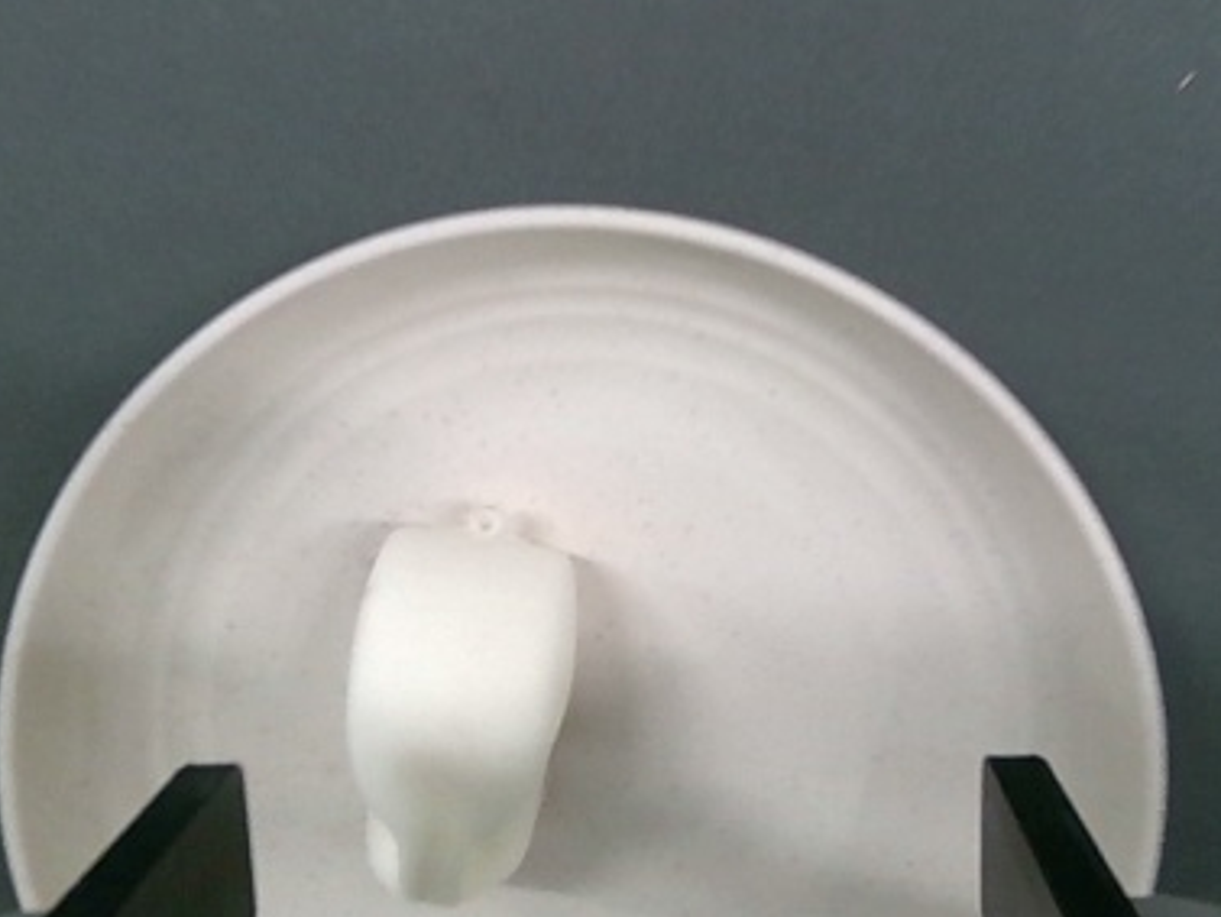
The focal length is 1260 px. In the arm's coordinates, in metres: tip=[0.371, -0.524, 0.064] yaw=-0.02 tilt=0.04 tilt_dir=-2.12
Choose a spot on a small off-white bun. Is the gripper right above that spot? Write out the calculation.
Small off-white bun: at (467, 698)
Going straight down, the gripper lands at: (652, 659)
Gap right in the image ≈ -0.029 m
Gap up in the image ≈ 0.003 m
Image right, in the arm's axes = (cos(yaw), sin(yaw)) = (cos(-0.02), sin(-0.02)) = (1.000, -0.020)
Image up, in the arm's axes = (-sin(yaw), cos(yaw)) = (0.020, 1.000)
Move = gap right × image right + gap up × image up = -0.029 × (1.000, -0.020) + 0.003 × (0.020, 1.000) = (-0.029, 0.004) m
Target = tip + move = (0.371, -0.524) + (-0.029, 0.004) = (0.342, -0.520) m
Length of the move = √((-0.029)² + 0.004²) = 0.029 m
Lined up (within 0.02 m)? 0.029 ≥ 0.02, so no
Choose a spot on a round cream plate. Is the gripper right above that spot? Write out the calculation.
Round cream plate: at (821, 516)
Going straight down, the gripper lands at: (652, 659)
Gap right in the image ≈ 0.030 m
Gap up in the image ≈ 0.028 m
Image right, in the arm's axes = (cos(yaw), sin(yaw)) = (cos(-0.02), sin(-0.02)) = (1.000, -0.020)
Image up, in the arm's axes = (-sin(yaw), cos(yaw)) = (0.020, 1.000)
Move = gap right × image right + gap up × image up = 0.030 × (1.000, -0.020) + 0.028 × (0.020, 1.000) = (0.031, 0.027) m
Target = tip + move = (0.371, -0.524) + (0.031, 0.027) = (0.402, -0.497) m
Length of the move = √(0.031² + 0.027²) = 0.041 m
Lined up (within 0.02 m)? 0.041 ≥ 0.02, so no
